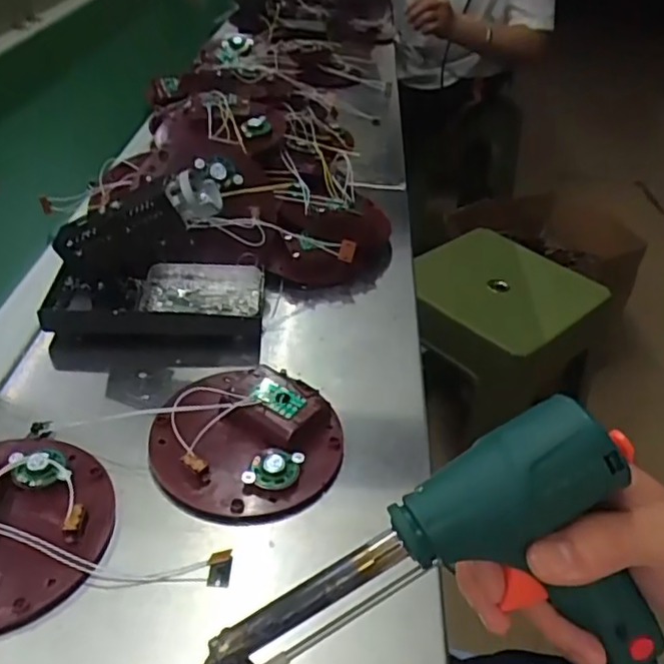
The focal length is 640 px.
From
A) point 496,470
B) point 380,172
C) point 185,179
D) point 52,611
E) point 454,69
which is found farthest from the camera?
point 454,69

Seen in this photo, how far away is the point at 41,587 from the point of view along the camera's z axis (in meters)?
0.331

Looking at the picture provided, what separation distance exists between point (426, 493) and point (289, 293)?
14.21 inches

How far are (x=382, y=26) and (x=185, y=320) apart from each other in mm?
1221

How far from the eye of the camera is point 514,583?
268 mm

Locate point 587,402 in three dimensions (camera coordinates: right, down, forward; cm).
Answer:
(75.7, 20.8, 189.3)

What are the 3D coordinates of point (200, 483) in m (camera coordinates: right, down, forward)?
(-0.080, 0.092, 0.390)

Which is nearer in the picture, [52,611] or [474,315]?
[52,611]

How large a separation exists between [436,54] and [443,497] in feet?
5.336

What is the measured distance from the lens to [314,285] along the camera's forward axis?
0.583 metres

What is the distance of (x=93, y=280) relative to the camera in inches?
19.85

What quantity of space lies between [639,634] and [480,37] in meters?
1.472

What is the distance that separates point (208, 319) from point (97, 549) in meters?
0.198

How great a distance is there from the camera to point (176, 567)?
349 millimetres

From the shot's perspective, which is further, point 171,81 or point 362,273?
point 171,81

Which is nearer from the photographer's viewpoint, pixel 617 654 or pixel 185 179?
pixel 617 654

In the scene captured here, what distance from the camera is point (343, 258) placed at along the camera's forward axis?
1.936 feet

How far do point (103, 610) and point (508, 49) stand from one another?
164.8 centimetres

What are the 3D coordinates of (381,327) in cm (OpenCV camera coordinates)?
(4.1, -0.3, 53.5)

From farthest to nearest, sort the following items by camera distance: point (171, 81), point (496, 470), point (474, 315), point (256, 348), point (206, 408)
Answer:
point (474, 315) → point (171, 81) → point (256, 348) → point (206, 408) → point (496, 470)

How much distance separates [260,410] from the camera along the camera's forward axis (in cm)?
42.0

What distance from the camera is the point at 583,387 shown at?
1844mm

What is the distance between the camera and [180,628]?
1.057ft
